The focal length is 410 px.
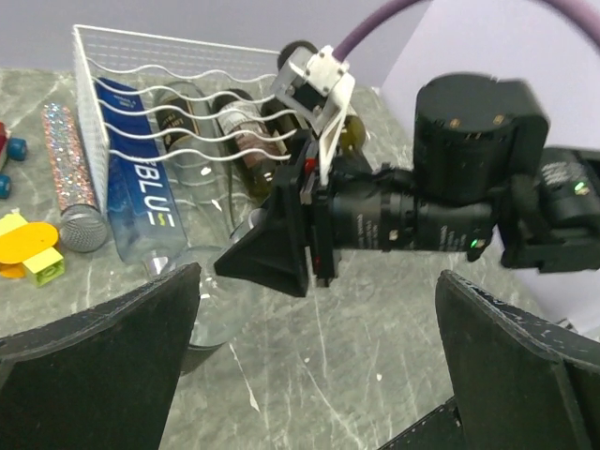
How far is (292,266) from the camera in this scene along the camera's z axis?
0.300 metres

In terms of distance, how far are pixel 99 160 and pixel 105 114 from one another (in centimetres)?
9.8

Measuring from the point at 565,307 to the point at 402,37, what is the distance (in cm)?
70.3

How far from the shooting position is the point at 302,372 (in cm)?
51.5

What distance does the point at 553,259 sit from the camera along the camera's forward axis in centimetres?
24.4

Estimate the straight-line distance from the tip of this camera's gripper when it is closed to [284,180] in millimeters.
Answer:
117

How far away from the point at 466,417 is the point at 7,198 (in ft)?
1.889

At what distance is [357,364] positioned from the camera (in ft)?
1.800

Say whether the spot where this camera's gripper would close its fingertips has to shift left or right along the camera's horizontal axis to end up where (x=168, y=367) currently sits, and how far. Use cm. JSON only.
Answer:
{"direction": "left", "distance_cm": 4.5}

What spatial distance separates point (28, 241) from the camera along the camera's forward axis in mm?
461

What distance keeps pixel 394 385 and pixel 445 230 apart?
0.364 m

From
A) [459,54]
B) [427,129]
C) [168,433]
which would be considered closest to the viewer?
[427,129]

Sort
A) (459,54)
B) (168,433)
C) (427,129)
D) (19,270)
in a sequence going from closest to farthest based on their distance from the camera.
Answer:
(427,129) → (168,433) → (19,270) → (459,54)

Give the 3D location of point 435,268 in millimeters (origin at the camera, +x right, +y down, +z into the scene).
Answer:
(248, 80, 720)

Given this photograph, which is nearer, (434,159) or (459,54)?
(434,159)

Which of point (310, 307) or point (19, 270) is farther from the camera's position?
point (310, 307)

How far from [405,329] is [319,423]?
0.206 metres

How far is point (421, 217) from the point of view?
0.850 feet

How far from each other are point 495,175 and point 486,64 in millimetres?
716

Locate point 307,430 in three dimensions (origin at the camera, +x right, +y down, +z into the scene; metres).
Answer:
(0.010, 0.242, 0.474)

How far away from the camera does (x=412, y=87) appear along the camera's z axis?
981 mm

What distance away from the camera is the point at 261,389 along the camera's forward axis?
48.4 cm

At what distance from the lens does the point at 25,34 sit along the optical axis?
61.6 centimetres

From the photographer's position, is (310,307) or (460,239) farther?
(310,307)

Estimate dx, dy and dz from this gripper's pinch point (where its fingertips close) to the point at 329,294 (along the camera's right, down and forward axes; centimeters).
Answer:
(3.9, 8.6, 45.3)

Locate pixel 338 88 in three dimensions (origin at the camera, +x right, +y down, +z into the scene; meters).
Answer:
(0.023, -0.080, 0.235)

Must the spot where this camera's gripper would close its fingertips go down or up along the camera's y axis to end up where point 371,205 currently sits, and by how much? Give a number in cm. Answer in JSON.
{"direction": "up", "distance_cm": 3.1}
